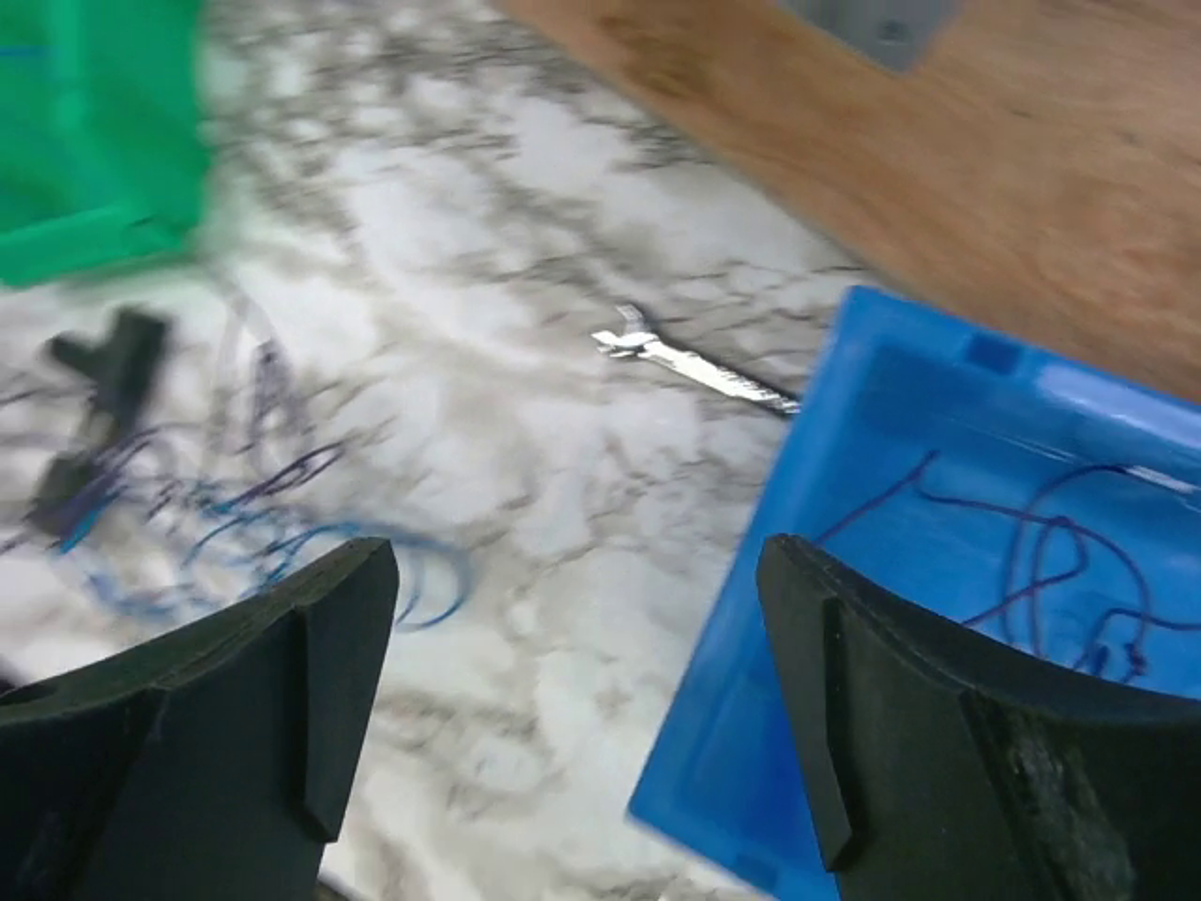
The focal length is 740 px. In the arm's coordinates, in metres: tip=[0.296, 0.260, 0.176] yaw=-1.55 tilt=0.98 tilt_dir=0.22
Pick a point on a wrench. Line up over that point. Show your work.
Wrench: at (635, 342)
Where the gripper would land: (702, 530)
Offset right in the picture: about -0.026 m
Offset up in the picture: about 0.081 m
Picture right, in the arm's axes = (cos(yaw), sin(yaw)) = (cos(-1.55), sin(-1.55)) = (0.021, -1.000)
Picture up, in the arm's axes = (-sin(yaw), cos(yaw)) = (1.000, 0.021)
Move = offset right * picture right + offset up * picture up = -0.026 * (0.021, -1.000) + 0.081 * (1.000, 0.021) = (0.080, 0.028) m
Target = tip + move = (0.296, 0.260) + (0.080, 0.028) = (0.376, 0.288) m
Distance to move = sqrt(0.080^2 + 0.028^2) = 0.085 m
Already lined up (within 0.02 m)? 0.085 >= 0.02, so no
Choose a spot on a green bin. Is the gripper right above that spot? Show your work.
Green bin: at (106, 158)
Where the gripper would land: (702, 530)
Offset right in the picture: about -0.248 m
Offset up in the picture: about 0.165 m
Picture right, in the arm's axes = (cos(yaw), sin(yaw)) = (cos(-1.55), sin(-1.55)) = (0.021, -1.000)
Picture up, in the arm's axes = (-sin(yaw), cos(yaw)) = (1.000, 0.021)
Move = offset right * picture right + offset up * picture up = -0.248 * (0.021, -1.000) + 0.165 * (1.000, 0.021) = (0.160, 0.251) m
Target = tip + move = (0.296, 0.260) + (0.160, 0.251) = (0.456, 0.511) m
Distance to move = sqrt(0.160^2 + 0.251^2) = 0.298 m
Lined up (within 0.02 m)? 0.298 >= 0.02, so no
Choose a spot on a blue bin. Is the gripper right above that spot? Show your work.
Blue bin: at (1033, 455)
Where the gripper would land: (702, 530)
Offset right in the picture: about 0.121 m
Offset up in the picture: about 0.026 m
Picture right, in the arm's axes = (cos(yaw), sin(yaw)) = (cos(-1.55), sin(-1.55)) = (0.021, -1.000)
Picture up, in the arm's axes = (-sin(yaw), cos(yaw)) = (1.000, 0.021)
Move = offset right * picture right + offset up * picture up = 0.121 * (0.021, -1.000) + 0.026 * (1.000, 0.021) = (0.029, -0.120) m
Target = tip + move = (0.296, 0.260) + (0.029, -0.120) = (0.325, 0.140) m
Distance to move = sqrt(0.029^2 + (-0.120)^2) = 0.123 m
Lined up (within 0.02 m)? 0.123 >= 0.02, so no
